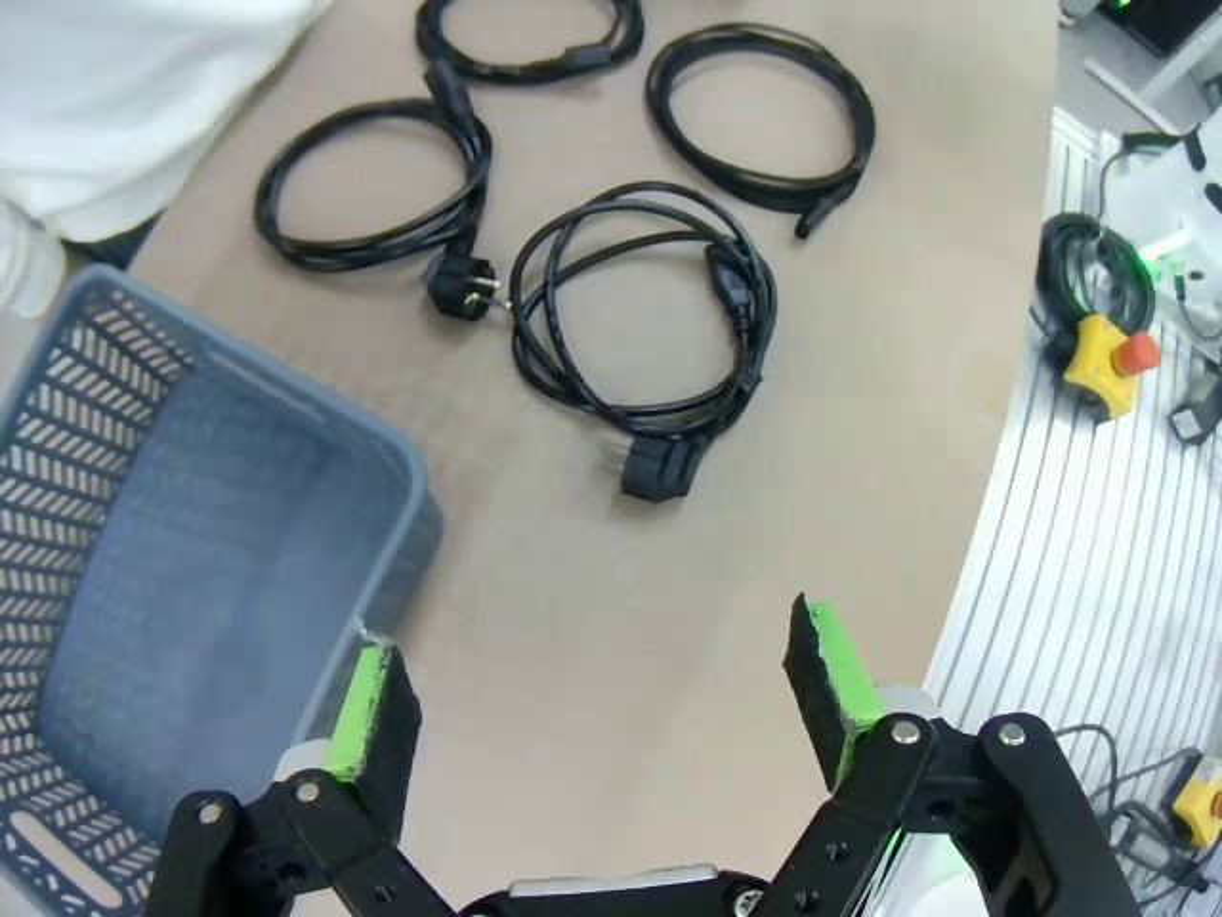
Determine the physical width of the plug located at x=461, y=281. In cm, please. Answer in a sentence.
The real width of the plug located at x=461, y=281 is roughly 4.0 cm.
